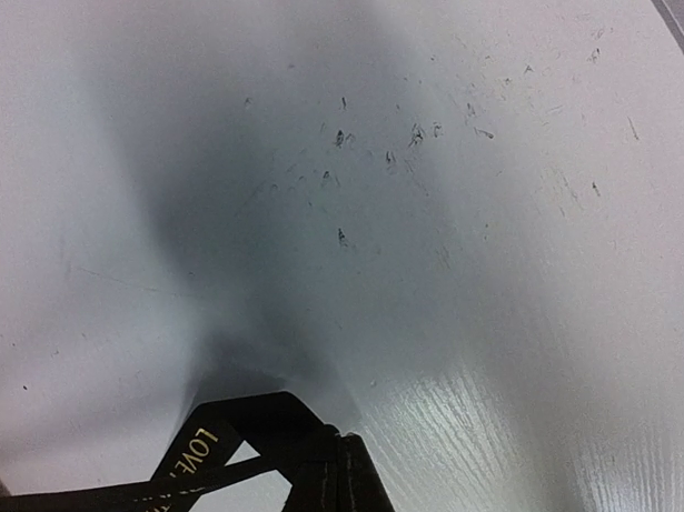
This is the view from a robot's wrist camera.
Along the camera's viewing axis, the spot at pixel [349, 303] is 5.2 inches out.
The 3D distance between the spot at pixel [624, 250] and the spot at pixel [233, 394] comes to 6.4 inches.
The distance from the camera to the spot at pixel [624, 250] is 4.7 inches.
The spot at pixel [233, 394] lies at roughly 5.6 inches from the camera.
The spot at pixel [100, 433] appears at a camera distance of 6.1 inches.
